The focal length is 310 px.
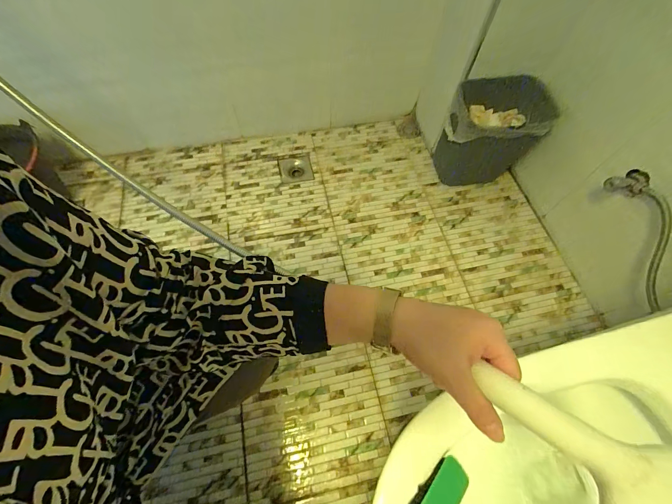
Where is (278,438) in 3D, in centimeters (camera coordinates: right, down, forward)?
(-12.4, 39.8, 65.7)

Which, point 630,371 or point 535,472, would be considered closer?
point 630,371

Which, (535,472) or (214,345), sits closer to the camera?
(214,345)

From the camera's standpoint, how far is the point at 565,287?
816mm

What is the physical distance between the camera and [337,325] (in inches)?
10.91

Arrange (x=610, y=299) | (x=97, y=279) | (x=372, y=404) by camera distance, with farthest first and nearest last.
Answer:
1. (x=610, y=299)
2. (x=372, y=404)
3. (x=97, y=279)

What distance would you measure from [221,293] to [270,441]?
0.514 metres

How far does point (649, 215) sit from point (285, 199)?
0.878 m

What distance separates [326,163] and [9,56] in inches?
34.31

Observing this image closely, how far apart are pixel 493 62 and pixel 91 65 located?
3.496 feet

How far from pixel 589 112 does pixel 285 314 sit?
1.076 m

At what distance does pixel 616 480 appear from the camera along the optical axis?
16.7 cm

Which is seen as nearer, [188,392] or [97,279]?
[97,279]

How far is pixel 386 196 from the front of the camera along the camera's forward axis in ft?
3.104

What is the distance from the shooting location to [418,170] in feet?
3.252

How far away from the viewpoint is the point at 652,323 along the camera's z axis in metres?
0.376

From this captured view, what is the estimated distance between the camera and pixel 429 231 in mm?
893

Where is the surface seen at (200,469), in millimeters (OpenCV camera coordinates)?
(-275, 439, 624)

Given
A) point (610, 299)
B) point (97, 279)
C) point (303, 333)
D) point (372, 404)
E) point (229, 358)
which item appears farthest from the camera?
point (610, 299)

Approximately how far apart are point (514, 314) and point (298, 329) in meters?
0.705

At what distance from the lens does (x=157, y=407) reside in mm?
344

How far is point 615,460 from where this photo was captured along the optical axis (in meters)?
0.174

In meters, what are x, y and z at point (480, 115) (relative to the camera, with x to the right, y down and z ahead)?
(0.403, -0.379, 0.857)
